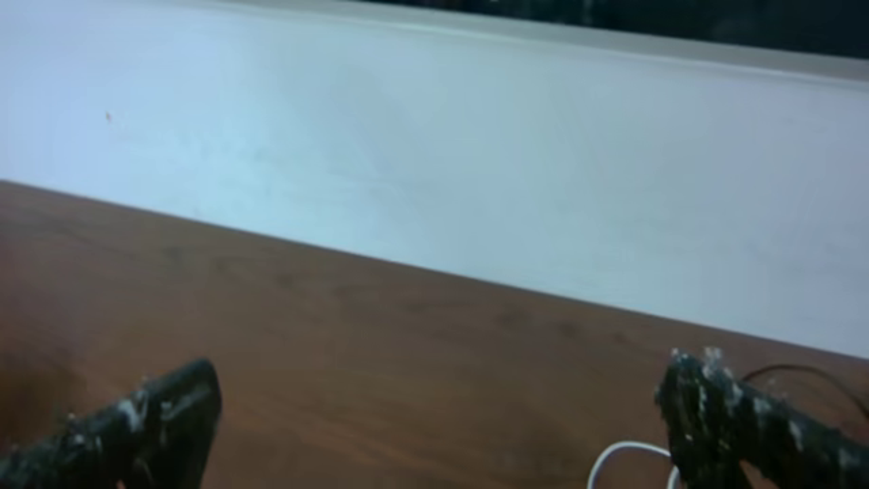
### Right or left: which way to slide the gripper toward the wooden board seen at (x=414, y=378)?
Left, I think.

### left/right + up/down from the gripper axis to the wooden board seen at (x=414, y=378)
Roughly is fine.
Move the gripper 2cm to the left and 29cm down.

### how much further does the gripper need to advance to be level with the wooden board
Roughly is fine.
34cm or so.

